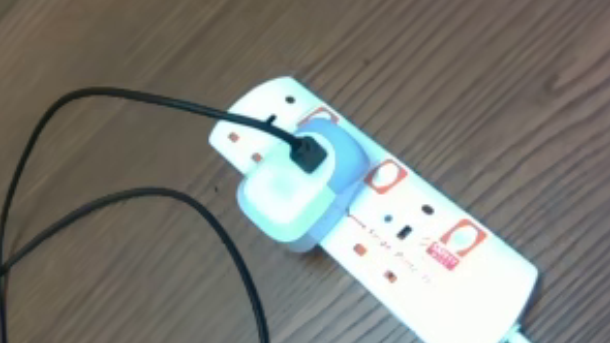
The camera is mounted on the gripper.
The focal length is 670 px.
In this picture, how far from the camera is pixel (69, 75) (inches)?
20.3 inches

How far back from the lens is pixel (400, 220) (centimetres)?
37.7 centimetres

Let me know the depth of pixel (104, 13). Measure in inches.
20.8 inches

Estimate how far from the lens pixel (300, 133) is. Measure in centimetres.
37.4 centimetres

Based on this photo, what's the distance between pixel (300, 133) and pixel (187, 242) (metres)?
0.116 metres

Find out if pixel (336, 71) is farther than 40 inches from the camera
no

